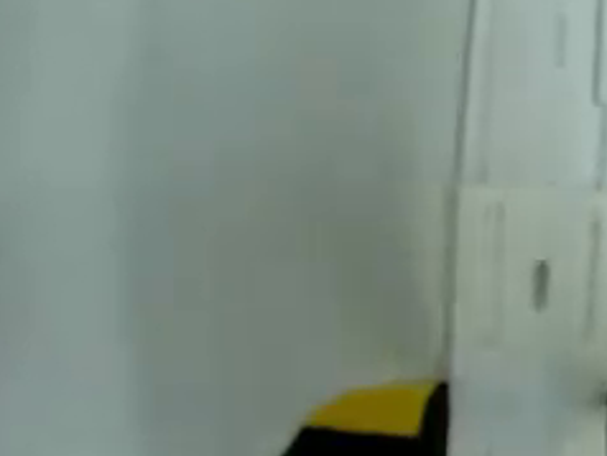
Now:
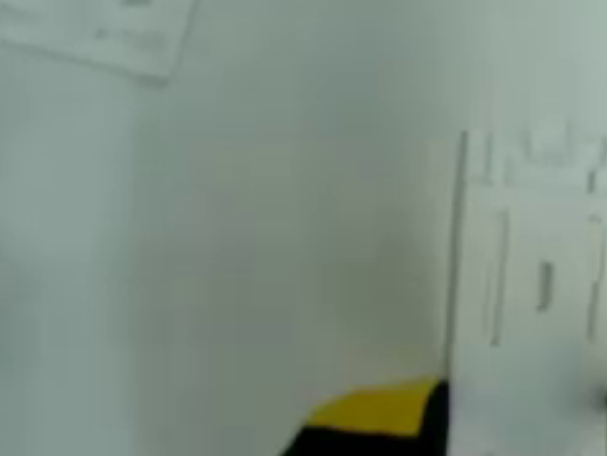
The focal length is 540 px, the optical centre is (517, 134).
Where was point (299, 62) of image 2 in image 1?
out of view
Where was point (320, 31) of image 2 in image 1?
out of view
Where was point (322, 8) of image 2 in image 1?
out of view
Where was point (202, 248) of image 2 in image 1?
[211, 78]
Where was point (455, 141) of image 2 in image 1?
out of view
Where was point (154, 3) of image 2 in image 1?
out of view
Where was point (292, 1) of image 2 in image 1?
out of view
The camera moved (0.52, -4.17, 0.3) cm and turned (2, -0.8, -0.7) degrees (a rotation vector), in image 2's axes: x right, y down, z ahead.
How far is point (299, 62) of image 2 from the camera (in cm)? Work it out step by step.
Match in image 1: out of view, so can't triangulate
Estimated depth ~ 12.9 cm
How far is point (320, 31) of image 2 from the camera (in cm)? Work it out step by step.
Match in image 1: out of view, so can't triangulate
Estimated depth ~ 13.0 cm
